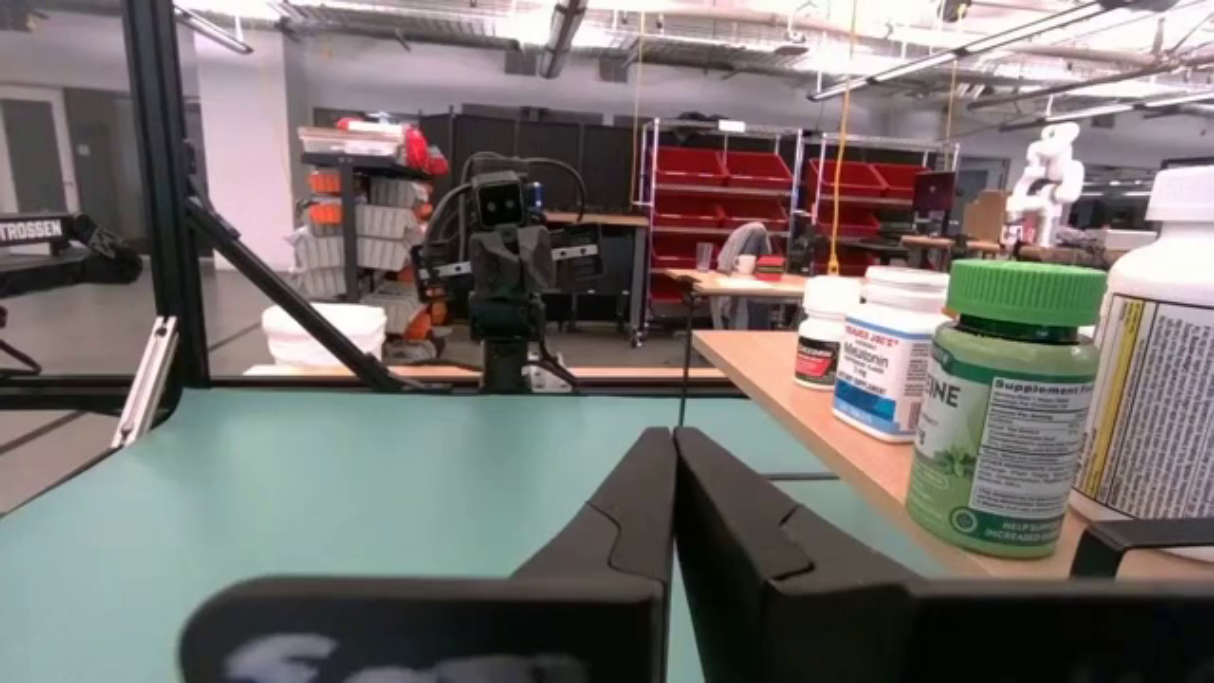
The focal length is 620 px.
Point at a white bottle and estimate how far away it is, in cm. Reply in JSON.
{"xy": [896, 321], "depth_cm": 29.6}
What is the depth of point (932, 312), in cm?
29.6
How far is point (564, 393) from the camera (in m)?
0.796
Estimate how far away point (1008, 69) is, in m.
4.716
